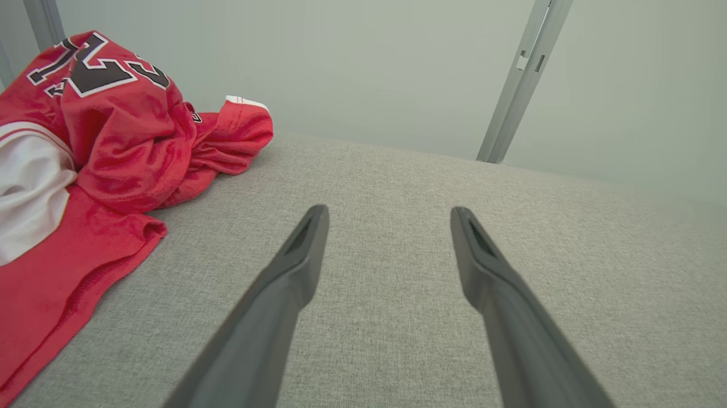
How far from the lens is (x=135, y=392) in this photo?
6.35 inches

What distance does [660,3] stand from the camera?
1.801ft

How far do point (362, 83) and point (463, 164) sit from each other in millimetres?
348

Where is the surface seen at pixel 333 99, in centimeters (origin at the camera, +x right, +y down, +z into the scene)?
(-6.8, -24.1, 69.8)

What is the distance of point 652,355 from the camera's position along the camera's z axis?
0.688 ft

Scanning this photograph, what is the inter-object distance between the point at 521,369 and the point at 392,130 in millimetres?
707

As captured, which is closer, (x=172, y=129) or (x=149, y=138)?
(x=149, y=138)

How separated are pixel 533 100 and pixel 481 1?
251 mm

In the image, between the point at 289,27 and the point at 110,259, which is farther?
the point at 289,27

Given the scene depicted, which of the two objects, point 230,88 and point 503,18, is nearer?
point 503,18

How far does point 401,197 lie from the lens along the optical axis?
12.85 inches

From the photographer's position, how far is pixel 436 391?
179 millimetres

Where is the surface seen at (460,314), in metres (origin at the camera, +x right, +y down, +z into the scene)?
(0.071, 0.080, 0.219)

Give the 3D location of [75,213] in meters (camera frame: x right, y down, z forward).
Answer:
(-0.216, 0.007, 0.229)

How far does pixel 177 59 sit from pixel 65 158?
0.534m

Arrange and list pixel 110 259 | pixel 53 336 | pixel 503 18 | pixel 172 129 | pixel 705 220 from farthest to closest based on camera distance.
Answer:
pixel 503 18
pixel 705 220
pixel 172 129
pixel 110 259
pixel 53 336

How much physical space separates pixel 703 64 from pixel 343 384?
3.191ft

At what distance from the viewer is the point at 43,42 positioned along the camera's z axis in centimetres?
64.5

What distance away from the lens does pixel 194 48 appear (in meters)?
0.651

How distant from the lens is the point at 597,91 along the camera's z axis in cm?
65.6

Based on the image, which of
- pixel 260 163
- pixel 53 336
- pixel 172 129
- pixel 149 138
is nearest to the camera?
pixel 53 336

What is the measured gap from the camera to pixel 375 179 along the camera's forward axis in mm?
351

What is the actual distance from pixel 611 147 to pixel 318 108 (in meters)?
0.737
